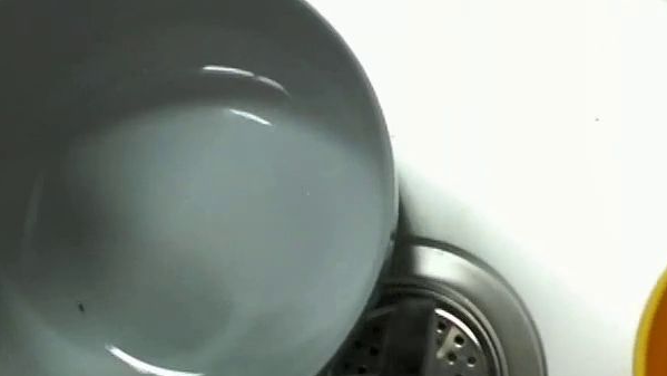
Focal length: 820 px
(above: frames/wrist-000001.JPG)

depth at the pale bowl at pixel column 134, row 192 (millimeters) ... 373
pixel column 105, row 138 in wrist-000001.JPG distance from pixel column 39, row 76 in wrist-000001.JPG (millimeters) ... 36
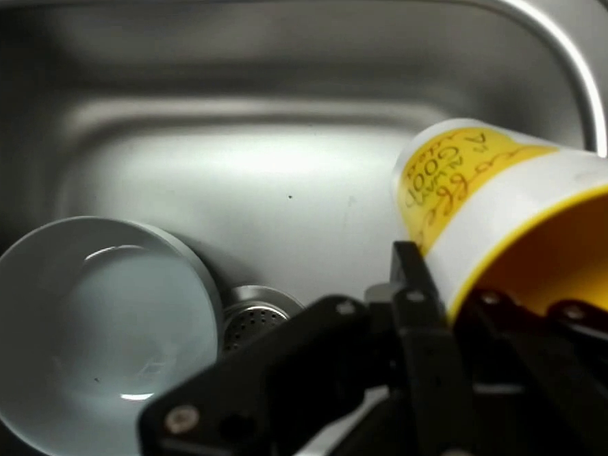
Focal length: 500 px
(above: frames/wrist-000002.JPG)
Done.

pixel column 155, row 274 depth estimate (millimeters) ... 424
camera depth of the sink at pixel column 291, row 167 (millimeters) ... 411
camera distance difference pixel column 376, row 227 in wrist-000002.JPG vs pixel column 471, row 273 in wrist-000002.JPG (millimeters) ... 281
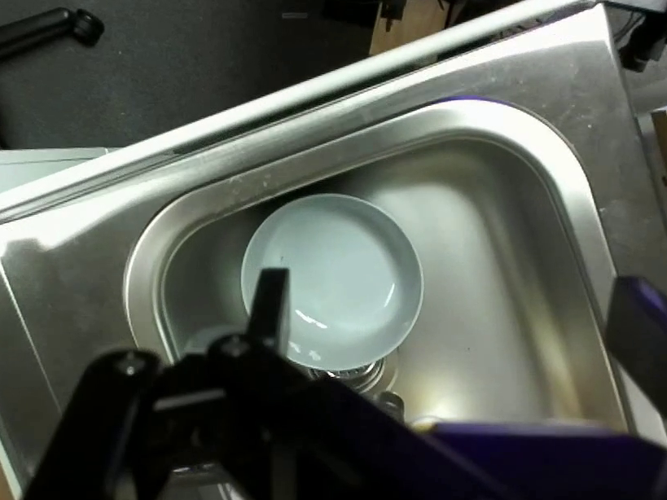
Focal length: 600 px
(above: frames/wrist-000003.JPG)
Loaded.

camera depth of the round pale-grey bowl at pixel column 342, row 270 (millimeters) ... 641
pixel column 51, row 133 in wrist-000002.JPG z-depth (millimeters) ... 426
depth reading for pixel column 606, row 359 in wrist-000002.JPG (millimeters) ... 108
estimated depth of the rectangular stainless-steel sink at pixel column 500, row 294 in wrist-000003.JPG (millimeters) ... 636
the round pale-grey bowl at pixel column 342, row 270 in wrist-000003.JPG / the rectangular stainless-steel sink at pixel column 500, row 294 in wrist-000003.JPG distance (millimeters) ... 170
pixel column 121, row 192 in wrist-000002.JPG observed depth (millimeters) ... 431
